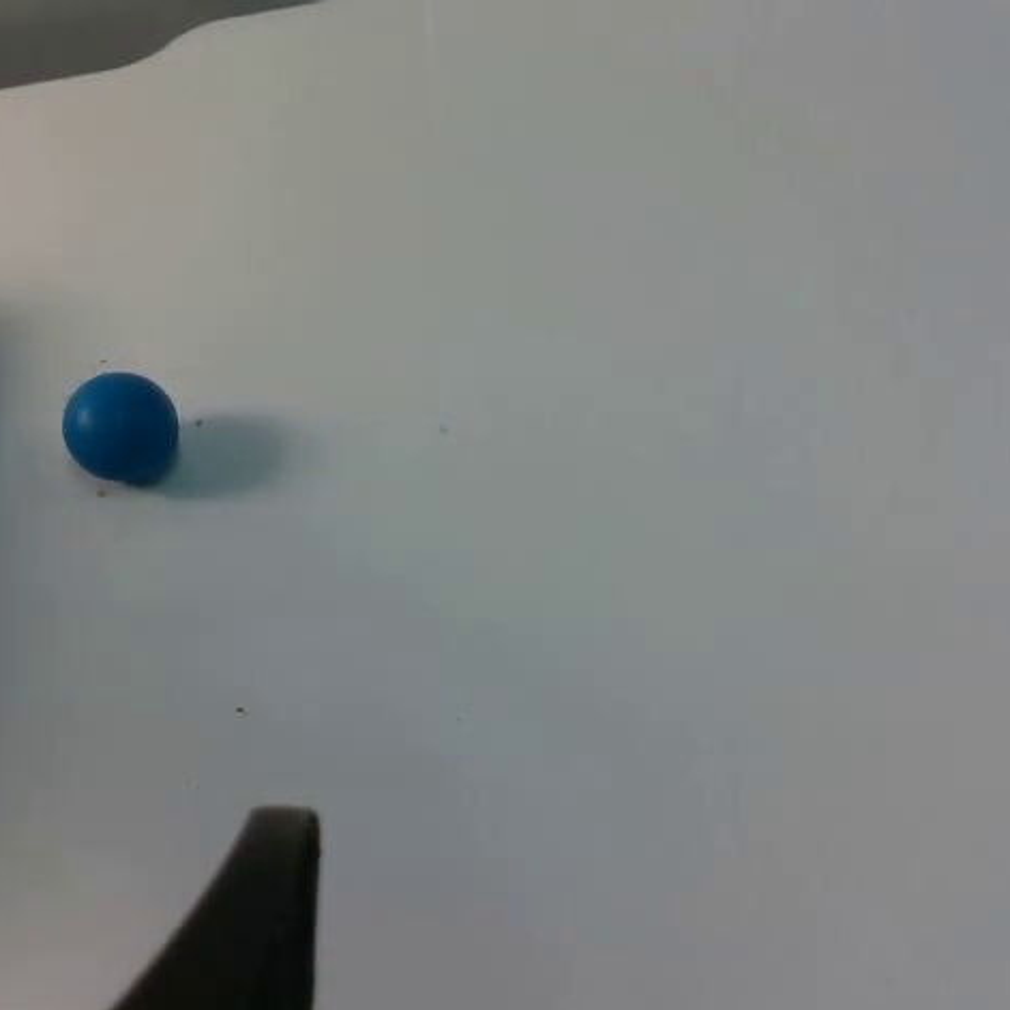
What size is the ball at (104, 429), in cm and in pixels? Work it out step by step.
True size ≈ 4.3 cm
Edges: (63, 429), (179, 429)
Size in pixels = 179 - 63 = 116 px
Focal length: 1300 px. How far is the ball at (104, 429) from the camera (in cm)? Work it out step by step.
Depth = focal length * true size / size in pixels = 1300 * 4.3 / 116 = 48.2 cm
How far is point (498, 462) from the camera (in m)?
0.496
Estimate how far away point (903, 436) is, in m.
0.478
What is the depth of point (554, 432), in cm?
50.1
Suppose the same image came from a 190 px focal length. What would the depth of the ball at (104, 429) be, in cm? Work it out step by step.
Depth = focal length * true size / size in pixels = 190 * 4.3 / 116 = 7.0 cm
